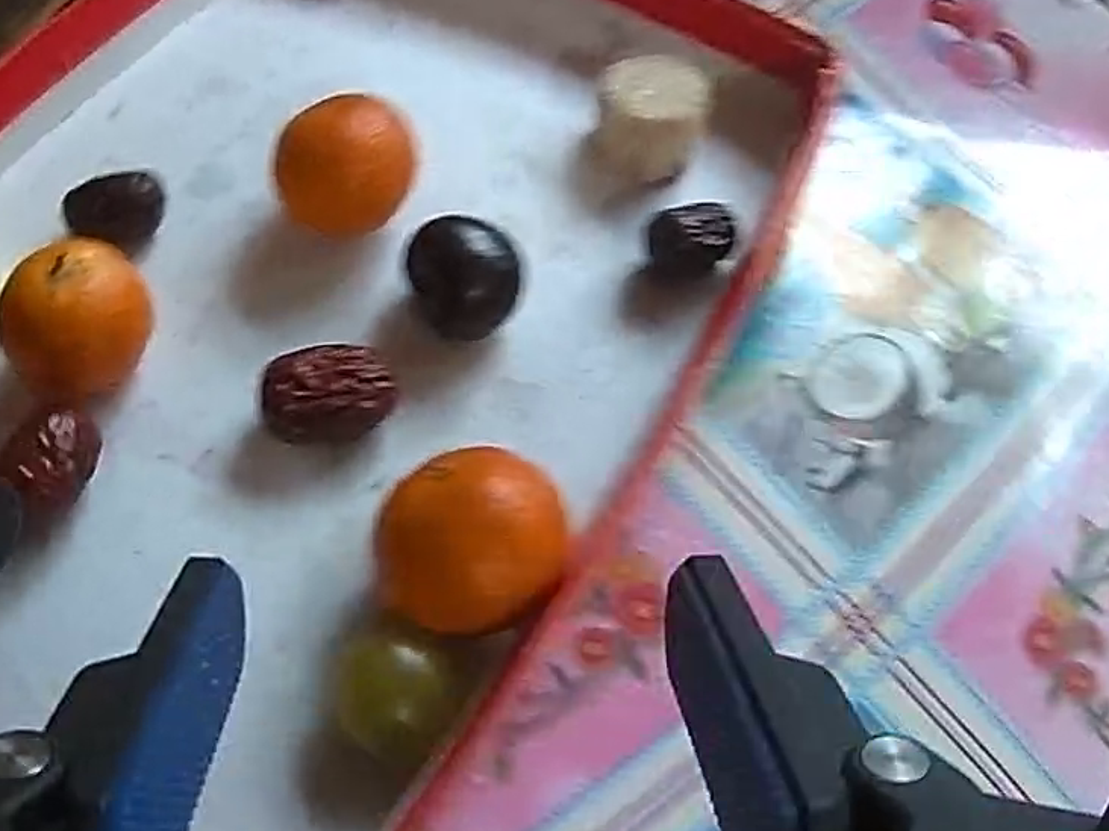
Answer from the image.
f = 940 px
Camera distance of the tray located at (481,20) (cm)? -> 28.4 cm
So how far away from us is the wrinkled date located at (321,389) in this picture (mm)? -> 189 mm
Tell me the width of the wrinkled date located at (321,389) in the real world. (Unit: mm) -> 20 mm
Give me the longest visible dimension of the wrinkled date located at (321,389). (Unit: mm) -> 28 mm
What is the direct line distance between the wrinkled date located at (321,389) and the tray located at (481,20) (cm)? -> 15.2 cm
